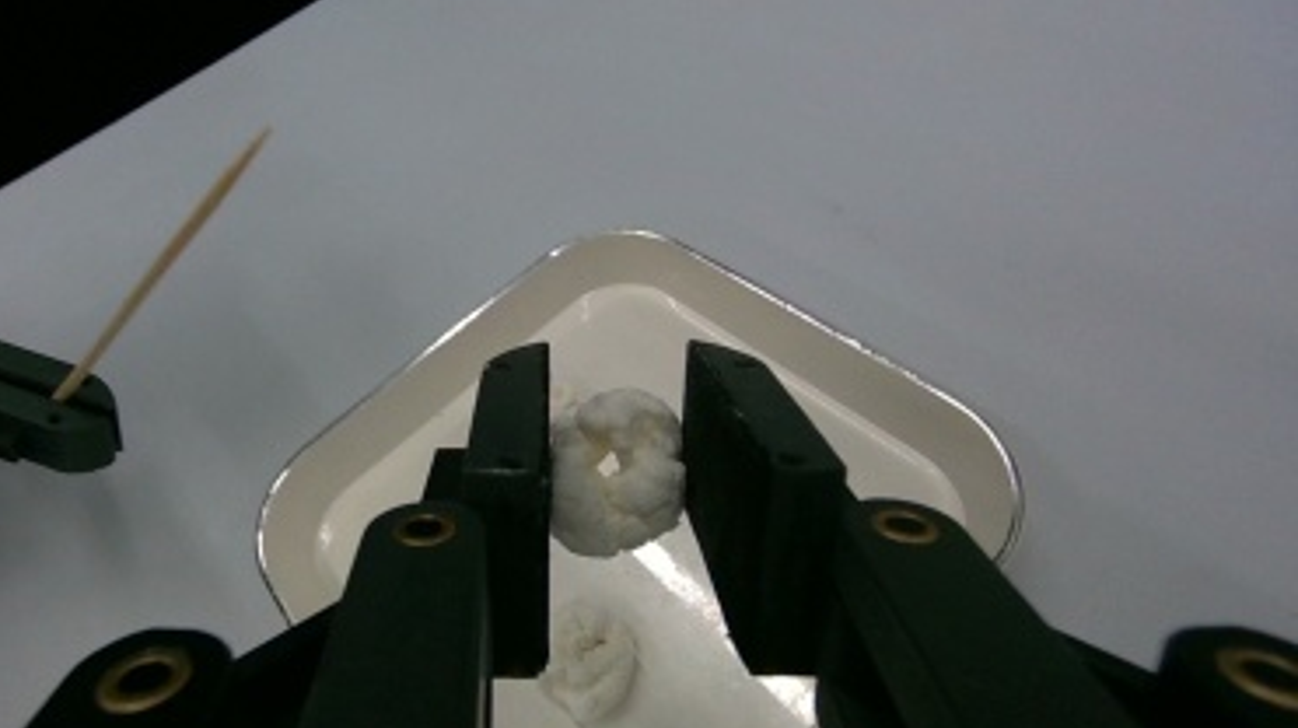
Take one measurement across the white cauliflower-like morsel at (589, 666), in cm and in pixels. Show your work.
Physical span ~ 2.4 cm
Opposite edges: (578, 721), (601, 611)
Span in pixels = sqrt((601 - 578)**2 + (721 - 611)**2) = 112 px
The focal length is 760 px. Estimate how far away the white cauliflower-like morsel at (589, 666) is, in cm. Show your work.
Depth = focal length * physical span / span in pixels = 760 * 2.4 / 112 = 16.3 cm
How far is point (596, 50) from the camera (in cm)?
35.0
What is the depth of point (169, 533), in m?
0.238
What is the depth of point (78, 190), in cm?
40.6
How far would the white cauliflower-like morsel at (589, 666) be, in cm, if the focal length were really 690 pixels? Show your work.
Depth = focal length * physical span / span in pixels = 690 * 2.4 / 112 = 14.8 cm
